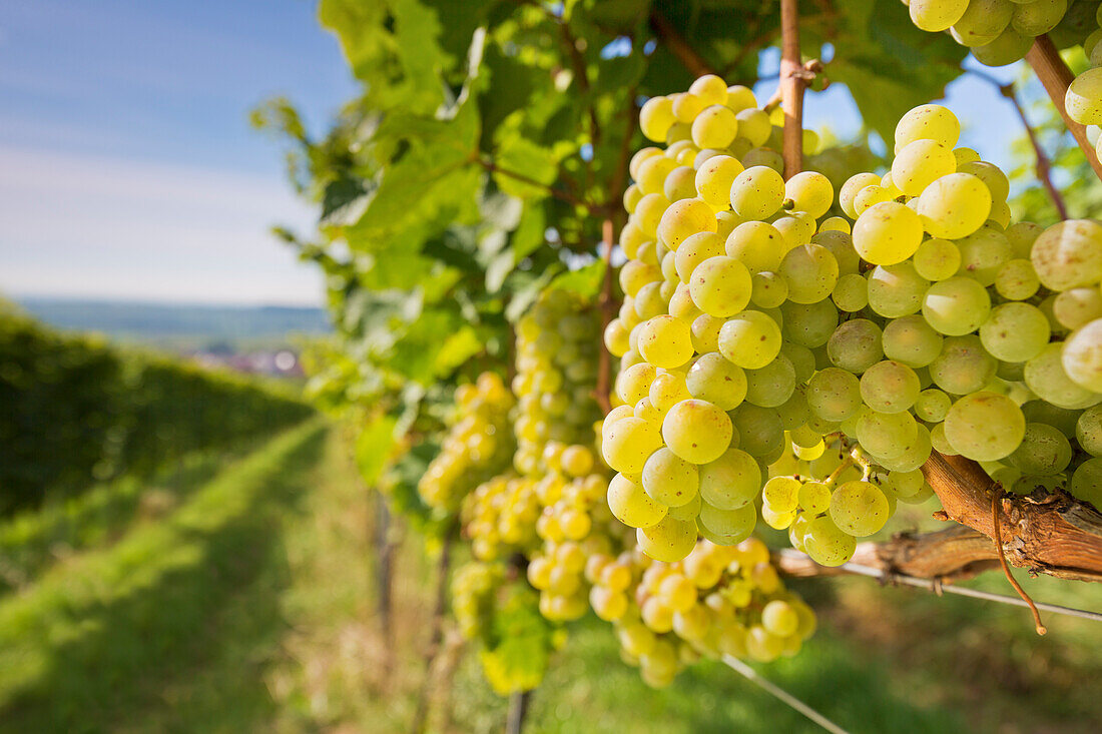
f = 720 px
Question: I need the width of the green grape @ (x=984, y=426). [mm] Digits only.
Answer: 14

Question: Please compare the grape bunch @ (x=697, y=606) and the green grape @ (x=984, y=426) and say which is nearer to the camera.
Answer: green grape

